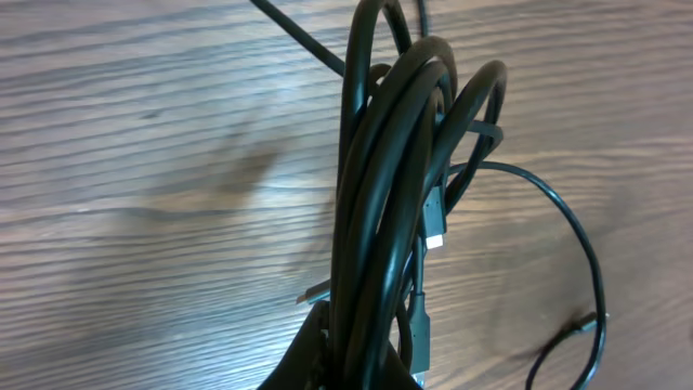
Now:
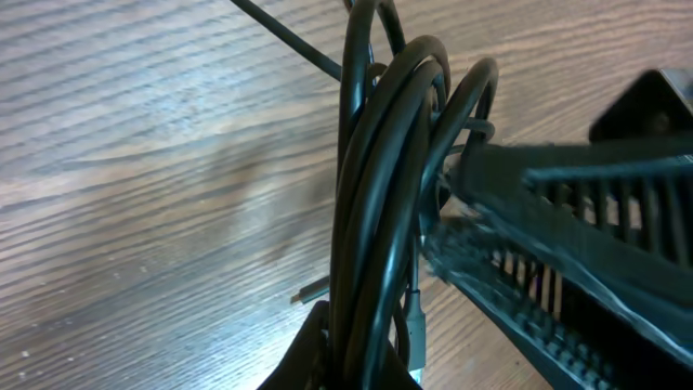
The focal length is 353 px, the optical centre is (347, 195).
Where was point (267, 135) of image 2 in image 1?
hidden
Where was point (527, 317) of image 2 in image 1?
moved
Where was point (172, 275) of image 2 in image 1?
[301, 300]
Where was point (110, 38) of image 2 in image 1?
[308, 92]
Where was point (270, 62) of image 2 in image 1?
hidden
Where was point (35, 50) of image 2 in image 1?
[254, 94]
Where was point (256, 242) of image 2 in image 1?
hidden
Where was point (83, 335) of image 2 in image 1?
[221, 335]
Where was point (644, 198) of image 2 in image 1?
out of view
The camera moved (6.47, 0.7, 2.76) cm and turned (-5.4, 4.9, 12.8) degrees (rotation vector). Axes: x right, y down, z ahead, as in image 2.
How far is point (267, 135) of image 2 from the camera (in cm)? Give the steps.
In image 1: hidden, so can't triangulate
Depth by eye: about 21.9 cm
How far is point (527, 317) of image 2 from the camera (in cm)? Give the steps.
In image 1: it moved, so can't triangulate
Depth by eye: about 10.4 cm
